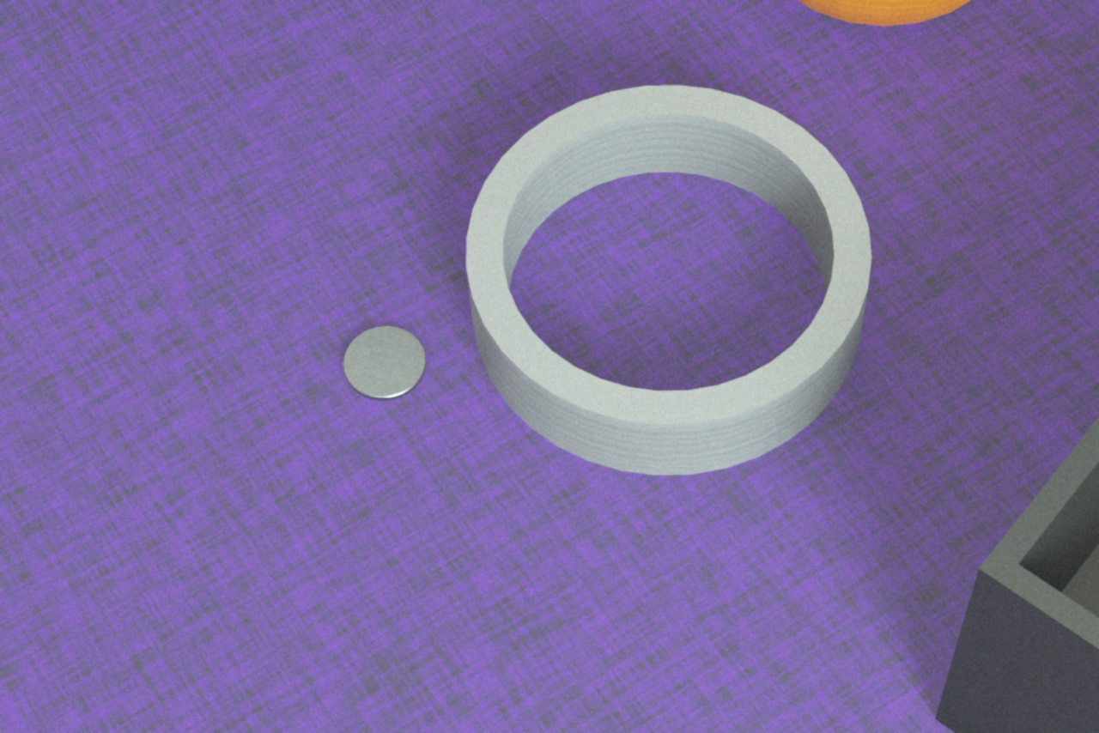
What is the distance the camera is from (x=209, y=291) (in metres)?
0.57

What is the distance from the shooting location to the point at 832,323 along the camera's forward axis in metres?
0.53

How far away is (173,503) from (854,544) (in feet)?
0.51

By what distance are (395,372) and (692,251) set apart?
0.257 ft

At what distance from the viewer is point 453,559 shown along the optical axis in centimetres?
53.0

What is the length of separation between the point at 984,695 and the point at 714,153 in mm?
156

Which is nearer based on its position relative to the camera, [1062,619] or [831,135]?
[1062,619]

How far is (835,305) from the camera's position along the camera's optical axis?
1.747 feet

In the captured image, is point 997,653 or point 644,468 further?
point 644,468

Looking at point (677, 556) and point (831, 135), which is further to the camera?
point (831, 135)

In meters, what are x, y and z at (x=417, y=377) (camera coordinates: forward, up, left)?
(0.552, -0.003, 0.031)

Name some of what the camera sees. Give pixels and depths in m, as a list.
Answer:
- coin (385,363): 0.554 m

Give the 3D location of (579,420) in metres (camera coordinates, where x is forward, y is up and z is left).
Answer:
(0.527, -0.012, -0.007)

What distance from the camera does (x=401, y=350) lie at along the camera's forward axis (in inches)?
21.87

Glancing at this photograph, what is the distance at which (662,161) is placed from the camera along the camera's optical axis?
57.8 cm

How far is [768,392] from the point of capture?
20.53 inches

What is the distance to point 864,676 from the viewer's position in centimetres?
51.3

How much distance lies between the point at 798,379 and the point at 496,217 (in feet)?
0.27
